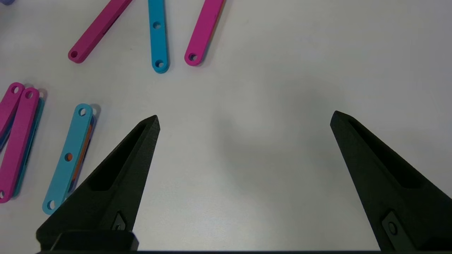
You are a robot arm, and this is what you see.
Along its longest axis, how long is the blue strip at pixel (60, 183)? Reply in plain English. 0.118 meters.
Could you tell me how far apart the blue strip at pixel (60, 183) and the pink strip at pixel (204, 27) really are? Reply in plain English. Roughly 0.225 meters in a straight line.
